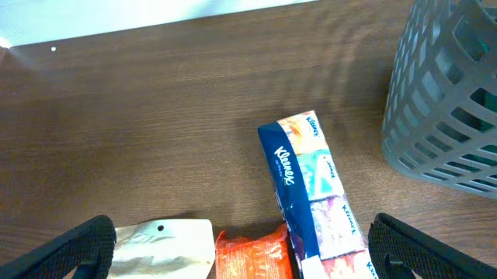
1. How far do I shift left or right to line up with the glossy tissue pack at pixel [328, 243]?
Right by 7.7 centimeters.
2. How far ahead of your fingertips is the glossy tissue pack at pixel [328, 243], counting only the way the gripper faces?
10.2 centimeters.
